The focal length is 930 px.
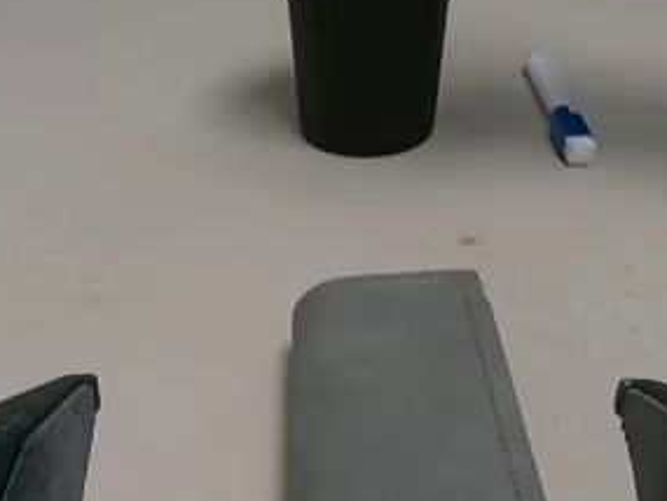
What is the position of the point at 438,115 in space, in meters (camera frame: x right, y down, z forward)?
(0.047, -0.060, 0.422)

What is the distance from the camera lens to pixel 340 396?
0.221 metres

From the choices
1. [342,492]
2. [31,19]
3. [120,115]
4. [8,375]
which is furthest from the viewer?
[31,19]

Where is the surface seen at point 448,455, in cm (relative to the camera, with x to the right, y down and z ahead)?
(2.5, 4.6, 20.3)

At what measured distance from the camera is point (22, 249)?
33.4cm

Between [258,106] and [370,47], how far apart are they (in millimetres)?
90

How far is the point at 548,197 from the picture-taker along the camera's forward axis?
1.165ft

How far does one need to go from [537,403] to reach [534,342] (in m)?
0.028

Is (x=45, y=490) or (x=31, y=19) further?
(x=31, y=19)

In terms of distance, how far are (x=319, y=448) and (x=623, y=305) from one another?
13.2 centimetres

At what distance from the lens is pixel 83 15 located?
56.7cm

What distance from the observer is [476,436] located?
0.208 meters

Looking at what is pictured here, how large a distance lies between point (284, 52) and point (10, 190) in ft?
0.600

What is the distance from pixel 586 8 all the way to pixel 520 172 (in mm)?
206

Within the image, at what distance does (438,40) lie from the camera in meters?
0.383

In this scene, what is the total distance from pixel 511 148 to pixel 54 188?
191mm

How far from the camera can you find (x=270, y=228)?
343mm

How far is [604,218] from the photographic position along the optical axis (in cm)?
34.2

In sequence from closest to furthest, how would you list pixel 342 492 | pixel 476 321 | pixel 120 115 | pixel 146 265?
pixel 342 492 < pixel 476 321 < pixel 146 265 < pixel 120 115

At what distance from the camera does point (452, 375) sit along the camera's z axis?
0.740 ft

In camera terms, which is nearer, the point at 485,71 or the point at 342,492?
the point at 342,492

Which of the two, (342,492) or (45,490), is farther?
(342,492)

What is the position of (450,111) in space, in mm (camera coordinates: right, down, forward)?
(52, -63, 427)
